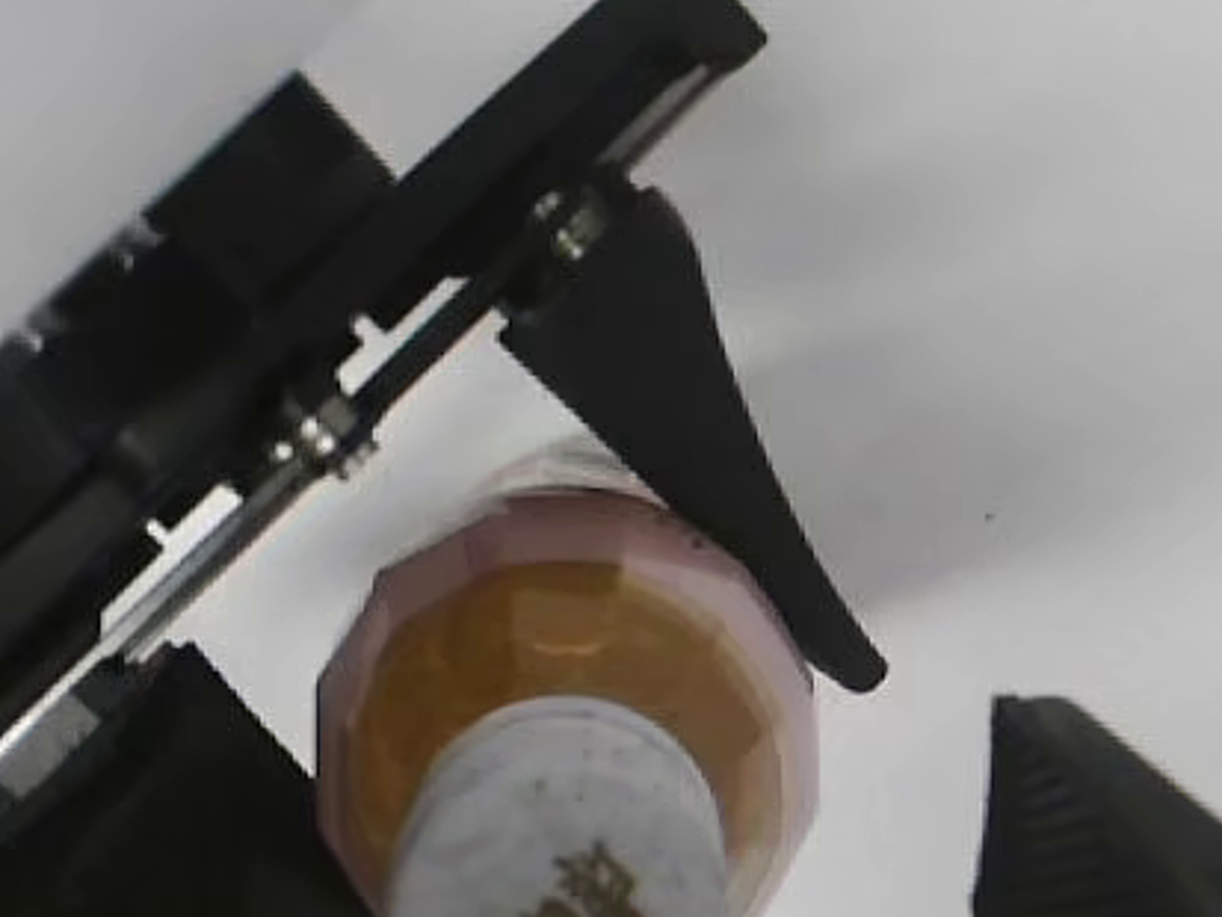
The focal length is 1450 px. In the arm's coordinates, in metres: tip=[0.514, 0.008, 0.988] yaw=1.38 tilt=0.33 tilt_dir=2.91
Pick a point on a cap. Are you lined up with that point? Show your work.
Cap: pixel (563, 891)
Spot straight below the gripper: (623, 812)
Offset right in the image ≈ -0.005 m
Offset up in the image ≈ -0.006 m
Image right, in the arm's axes = (cos(yaw), sin(yaw)) = (cos(1.38), sin(1.38)) = (0.190, 0.982)
Image up, in the arm's axes = (-sin(yaw), cos(yaw)) = (-0.982, 0.190)
Move = offset right · image right + offset up · image up = -0.005 · (0.190, 0.982) + (-0.006) · (-0.982, 0.190) = (0.005, -0.006) m
Target = tip + move = (0.514, 0.008) + (0.005, -0.006) = (0.519, 0.002) m
Distance to move = √(0.005² + (-0.006)²) = 0.008 m
Lined up (within 0.02 m)? 0.008 < 0.02, so yes
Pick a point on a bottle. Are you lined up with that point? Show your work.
Bottle: pixel (545, 655)
Spot straight below the gripper: (623, 812)
Offset right in the image ≈ -0.007 m
Offset up in the image ≈ 0.006 m
Image right, in the arm's axes = (cos(yaw), sin(yaw)) = (cos(1.38), sin(1.38)) = (0.190, 0.982)
Image up, in the arm's axes = (-sin(yaw), cos(yaw)) = (-0.982, 0.190)
Move = offset right · image right + offset up · image up = -0.007 · (0.190, 0.982) + 0.006 · (-0.982, 0.190) = (-0.007, -0.006) m
Target = tip + move = (0.514, 0.008) + (-0.007, -0.006) = (0.507, 0.002) m
Distance to move = √((-0.007)² + (-0.006)²) = 0.009 m
Lined up (within 0.02 m)? 0.009 < 0.02, so yes
